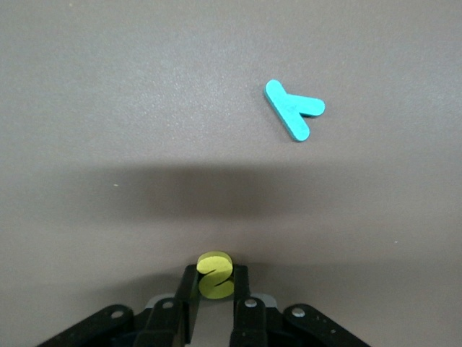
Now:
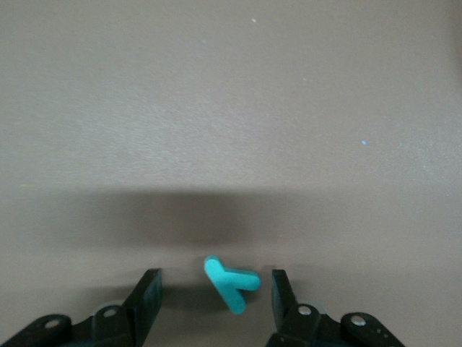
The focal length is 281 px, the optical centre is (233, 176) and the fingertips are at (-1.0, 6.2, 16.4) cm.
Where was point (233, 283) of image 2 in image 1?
[297, 106]
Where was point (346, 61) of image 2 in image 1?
out of view
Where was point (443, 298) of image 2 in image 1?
out of view
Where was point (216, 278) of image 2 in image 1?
[278, 100]
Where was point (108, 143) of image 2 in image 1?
out of view
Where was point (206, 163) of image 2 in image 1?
out of view
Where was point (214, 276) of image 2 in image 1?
[275, 97]
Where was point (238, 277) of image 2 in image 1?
[302, 100]
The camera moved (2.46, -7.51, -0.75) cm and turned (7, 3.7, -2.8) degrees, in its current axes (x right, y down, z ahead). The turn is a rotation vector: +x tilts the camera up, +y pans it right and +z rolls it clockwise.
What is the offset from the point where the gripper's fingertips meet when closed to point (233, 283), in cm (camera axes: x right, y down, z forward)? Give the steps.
Match in image 1: (297, 106)
Lens distortion: small
Without the rotation = (297, 106) rotated by (-7, -3.7, 2.8) degrees = (279, 145)
Shift in y = 145 − 283 = -138 px
Pixels from centre = 145 − 176 = -31 px
Depth = (focal length × move down − pixels from centre × move ahead) ÷ shift = (281 × (-7.51) − (-31) × (-0.75)) ÷ (-138) = (-2110.31 − 23.25) ÷ (-138) = -2133.56 ÷ (-138) = 15.5 cm
Right of the camera = (x − centre x) × depth ÷ focal length = (233 − 233) × 15.5 ÷ 281 = 0.0 cm
Down from the camera = (y − centre y) × depth ÷ focal length = (283 − 176) × 15.5 ÷ 281 = 5.9 cm
From the fingertips = (right, down, depth) − fingertips = (0.0, 5.9, 15.5) − (-1.0, 6.2, 16.4) = (1.0, -0.3, -0.9) cm
Is that point where the fingertips would close? yes
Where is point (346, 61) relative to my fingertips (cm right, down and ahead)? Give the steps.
Match in image 1: out of view, so can't triangulate
Depth by eye ≈ 17.2 cm
Right of the camera ≈ 7.0 cm
Down from the camera ≈ -7.2 cm
From the fingertips = (right, down, depth) − fingertips = (7.0, -7.2, 17.2) − (-1.0, 6.2, 16.4) = (8.0, -13.4, 0.8) cm
Is that point where the fingertips would close? no
